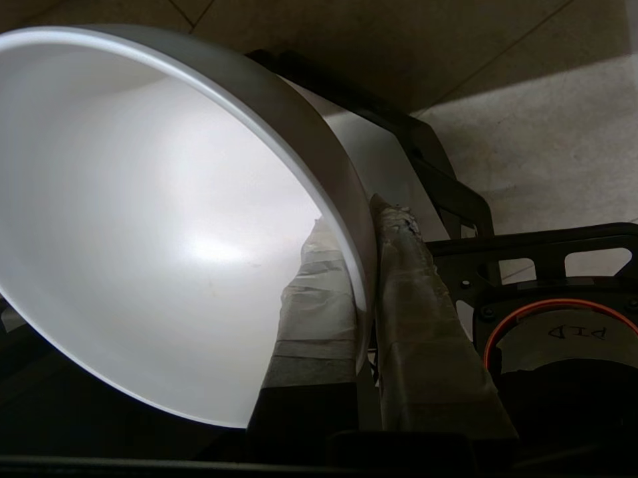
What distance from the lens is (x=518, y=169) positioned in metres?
0.641

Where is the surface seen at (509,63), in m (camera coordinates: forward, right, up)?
(0.564, 0.255, 0.236)

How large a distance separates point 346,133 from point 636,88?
41.0 centimetres

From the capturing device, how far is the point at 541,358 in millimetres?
205

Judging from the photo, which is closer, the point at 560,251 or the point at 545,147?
the point at 560,251

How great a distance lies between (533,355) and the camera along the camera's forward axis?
8.25 inches

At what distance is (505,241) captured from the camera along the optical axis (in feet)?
0.876

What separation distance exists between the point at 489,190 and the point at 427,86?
192 mm

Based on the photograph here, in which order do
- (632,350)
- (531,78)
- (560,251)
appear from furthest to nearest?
(531,78), (560,251), (632,350)

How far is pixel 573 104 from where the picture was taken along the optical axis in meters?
0.571

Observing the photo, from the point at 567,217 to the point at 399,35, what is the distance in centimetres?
38.4

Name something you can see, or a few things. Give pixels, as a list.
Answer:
- bowl [119,219]

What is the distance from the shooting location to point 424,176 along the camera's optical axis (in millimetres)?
446

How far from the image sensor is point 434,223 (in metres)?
0.468

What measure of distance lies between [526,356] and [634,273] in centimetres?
9.7

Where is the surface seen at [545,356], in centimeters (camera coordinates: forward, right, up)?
(20.5, 11.1, -5.7)

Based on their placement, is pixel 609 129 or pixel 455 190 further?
pixel 609 129

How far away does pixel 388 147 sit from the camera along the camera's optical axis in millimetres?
435
